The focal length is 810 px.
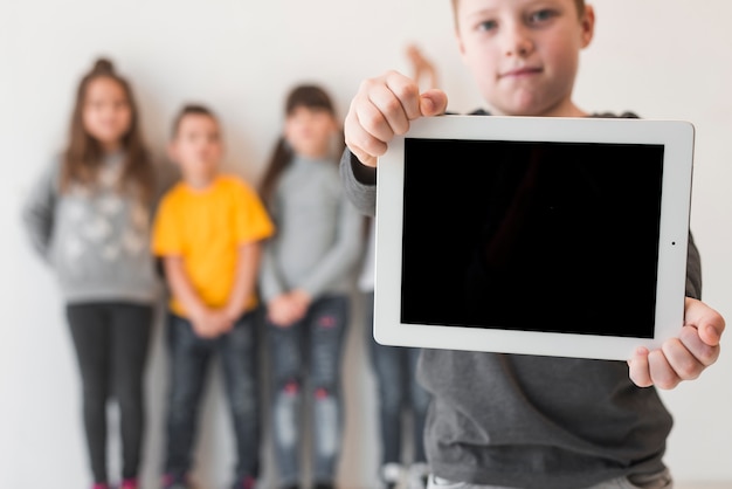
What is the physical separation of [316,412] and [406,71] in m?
1.00

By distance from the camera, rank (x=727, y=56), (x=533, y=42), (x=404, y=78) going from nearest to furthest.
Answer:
(x=404, y=78), (x=533, y=42), (x=727, y=56)

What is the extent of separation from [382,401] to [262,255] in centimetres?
54

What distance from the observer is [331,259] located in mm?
2240

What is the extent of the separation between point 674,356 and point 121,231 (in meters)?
1.79

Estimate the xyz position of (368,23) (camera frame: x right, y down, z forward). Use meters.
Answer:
(0.01, -0.63, 2.30)

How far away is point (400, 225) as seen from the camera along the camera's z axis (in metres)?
0.77

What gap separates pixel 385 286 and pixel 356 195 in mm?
115

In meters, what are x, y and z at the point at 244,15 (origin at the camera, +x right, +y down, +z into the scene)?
(-0.35, -0.66, 2.33)

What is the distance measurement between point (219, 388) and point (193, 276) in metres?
0.36

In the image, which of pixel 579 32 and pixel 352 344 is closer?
pixel 579 32

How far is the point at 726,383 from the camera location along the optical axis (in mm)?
2201

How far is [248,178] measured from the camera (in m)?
2.39

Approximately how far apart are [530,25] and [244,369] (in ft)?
5.21

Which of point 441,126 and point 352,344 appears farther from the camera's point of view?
point 352,344

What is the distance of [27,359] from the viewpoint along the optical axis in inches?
92.8

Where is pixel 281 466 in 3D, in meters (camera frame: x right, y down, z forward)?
(-0.24, 0.63, 2.28)

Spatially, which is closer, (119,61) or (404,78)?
(404,78)

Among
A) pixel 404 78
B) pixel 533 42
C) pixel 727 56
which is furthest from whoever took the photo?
pixel 727 56

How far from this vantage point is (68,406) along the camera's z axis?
93.7 inches

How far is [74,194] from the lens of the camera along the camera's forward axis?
7.29 feet

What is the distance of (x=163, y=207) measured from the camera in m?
2.26

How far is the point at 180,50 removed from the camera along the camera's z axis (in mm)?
2346
